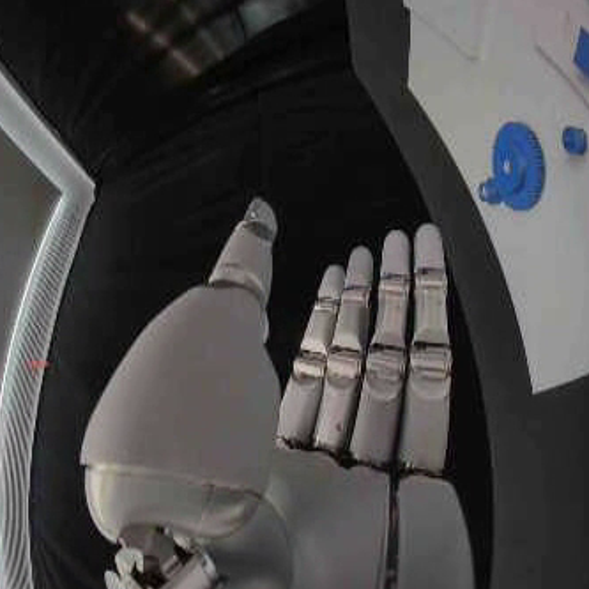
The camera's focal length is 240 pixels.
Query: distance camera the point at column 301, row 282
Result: 74.1 centimeters
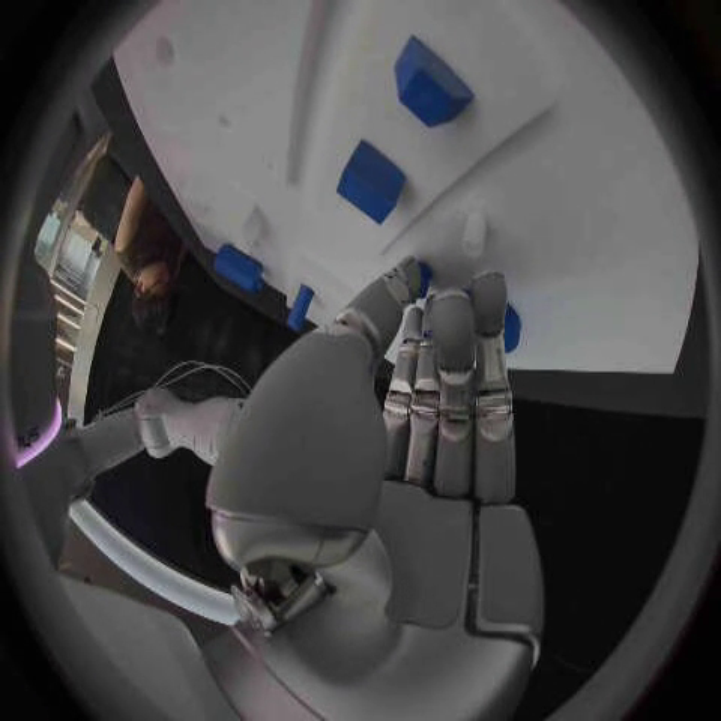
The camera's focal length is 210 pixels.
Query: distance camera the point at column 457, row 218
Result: 8.2 centimeters
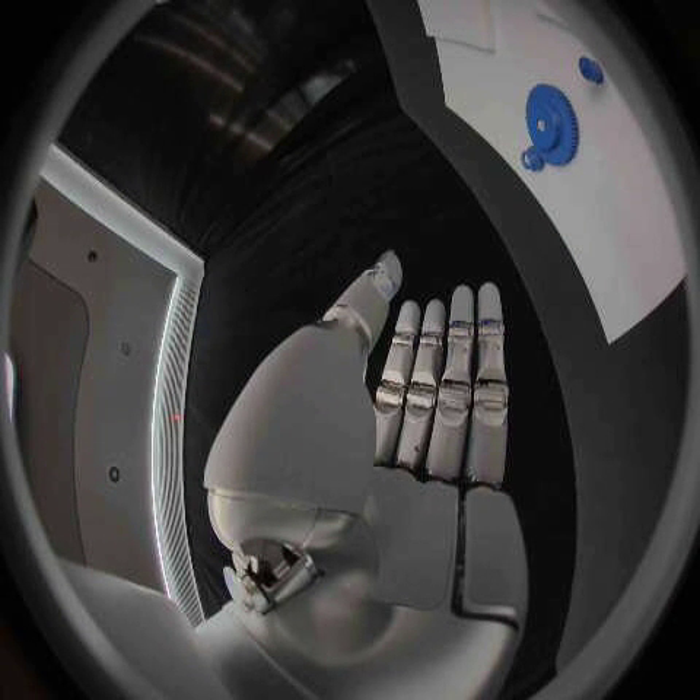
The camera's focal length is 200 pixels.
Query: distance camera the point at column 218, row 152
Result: 83.2 centimeters
